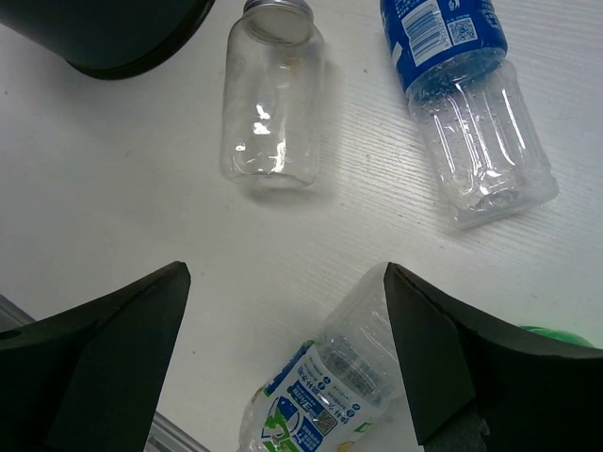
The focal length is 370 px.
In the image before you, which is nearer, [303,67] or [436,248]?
[436,248]

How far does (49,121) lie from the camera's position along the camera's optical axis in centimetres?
39.5

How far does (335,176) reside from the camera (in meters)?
0.291

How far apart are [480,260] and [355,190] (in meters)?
0.102

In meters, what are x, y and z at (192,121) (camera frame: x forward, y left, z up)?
(0.337, 0.100, 0.101)

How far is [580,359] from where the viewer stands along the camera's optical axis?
47 millimetres

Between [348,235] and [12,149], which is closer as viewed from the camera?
[348,235]

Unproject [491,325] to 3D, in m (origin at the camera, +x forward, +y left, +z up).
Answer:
(0.087, -0.045, -0.022)

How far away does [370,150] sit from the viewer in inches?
11.16

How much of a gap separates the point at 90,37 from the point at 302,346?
304mm

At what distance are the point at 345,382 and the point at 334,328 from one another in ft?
0.107

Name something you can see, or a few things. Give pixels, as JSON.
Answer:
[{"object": "labelled clear bottle", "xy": [325, 391]}]

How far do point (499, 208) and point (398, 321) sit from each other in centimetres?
16.2

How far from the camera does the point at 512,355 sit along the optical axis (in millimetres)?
63

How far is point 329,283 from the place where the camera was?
28.8cm

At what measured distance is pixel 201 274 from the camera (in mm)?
325

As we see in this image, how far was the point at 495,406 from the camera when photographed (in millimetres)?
67

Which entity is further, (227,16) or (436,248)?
(227,16)
